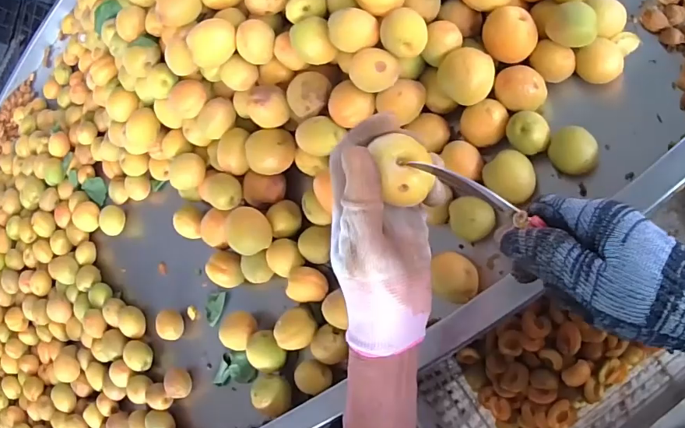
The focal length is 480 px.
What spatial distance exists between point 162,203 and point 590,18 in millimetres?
588

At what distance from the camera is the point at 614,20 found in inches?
13.82

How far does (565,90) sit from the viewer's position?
16.12 inches

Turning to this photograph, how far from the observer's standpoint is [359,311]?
11.06 inches

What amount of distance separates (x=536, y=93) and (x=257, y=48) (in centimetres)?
27.2

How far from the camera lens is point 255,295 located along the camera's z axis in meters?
0.572

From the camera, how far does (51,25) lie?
0.947m

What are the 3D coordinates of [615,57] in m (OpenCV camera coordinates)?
(0.236, -0.137, 0.353)

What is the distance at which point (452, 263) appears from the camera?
1.295ft

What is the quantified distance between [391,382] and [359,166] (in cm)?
13.8

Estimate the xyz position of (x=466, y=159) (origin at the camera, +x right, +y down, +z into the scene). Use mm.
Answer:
(105, -46, 397)

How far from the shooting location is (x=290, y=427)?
0.441 m

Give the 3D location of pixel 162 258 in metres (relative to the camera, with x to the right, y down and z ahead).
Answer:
(-0.256, 0.063, 0.642)

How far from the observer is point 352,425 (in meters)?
0.296

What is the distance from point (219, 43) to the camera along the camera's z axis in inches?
17.65

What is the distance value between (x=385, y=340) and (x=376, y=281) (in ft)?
0.135

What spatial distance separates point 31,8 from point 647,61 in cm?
225.2
